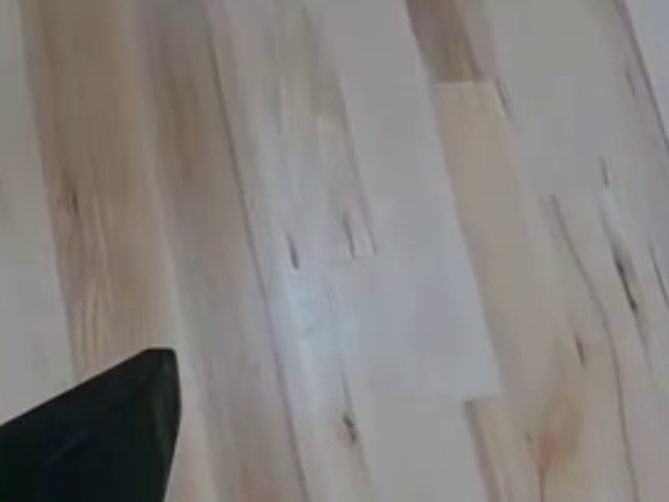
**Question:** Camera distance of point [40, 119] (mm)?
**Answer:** Roughly 327 mm.

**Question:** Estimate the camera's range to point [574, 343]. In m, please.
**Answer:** The camera is 0.370 m from point [574, 343].

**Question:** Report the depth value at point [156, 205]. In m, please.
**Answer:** 0.331 m or so.

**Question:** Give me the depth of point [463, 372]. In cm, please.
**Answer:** About 35.0 cm from the camera.

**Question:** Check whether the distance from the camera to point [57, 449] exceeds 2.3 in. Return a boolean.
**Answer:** True

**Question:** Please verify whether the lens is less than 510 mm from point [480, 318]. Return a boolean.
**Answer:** True

